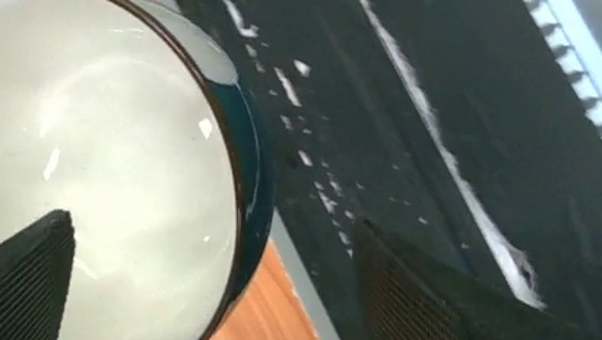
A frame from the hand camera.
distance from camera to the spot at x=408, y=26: 27.1 centimetres
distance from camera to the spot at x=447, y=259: 28.2 centimetres
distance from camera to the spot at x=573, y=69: 24.9 centimetres
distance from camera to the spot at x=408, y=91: 27.6 centimetres
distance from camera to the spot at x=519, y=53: 25.5 centimetres
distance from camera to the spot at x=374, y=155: 28.8 centimetres
